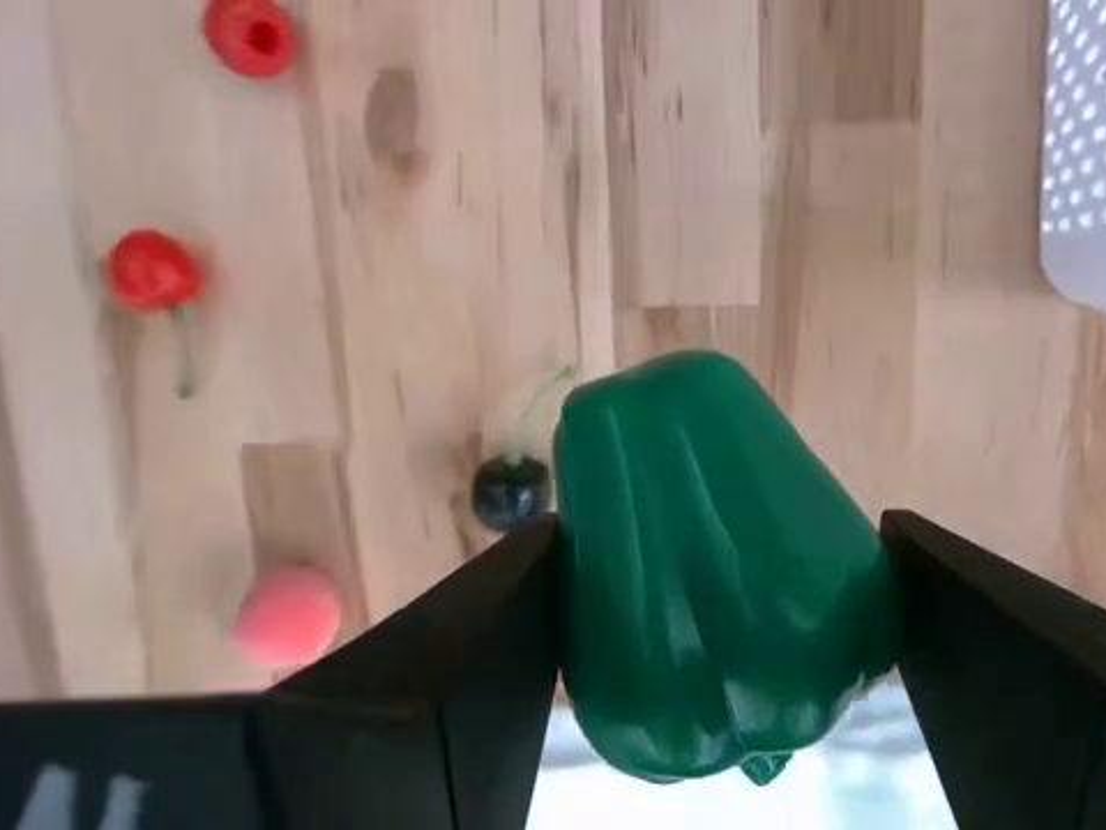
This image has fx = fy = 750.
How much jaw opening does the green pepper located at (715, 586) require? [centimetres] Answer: Probably around 4.1 centimetres.
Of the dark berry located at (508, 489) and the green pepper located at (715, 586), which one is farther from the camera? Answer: The dark berry is more distant.
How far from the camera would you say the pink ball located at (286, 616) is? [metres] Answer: About 0.240 metres.
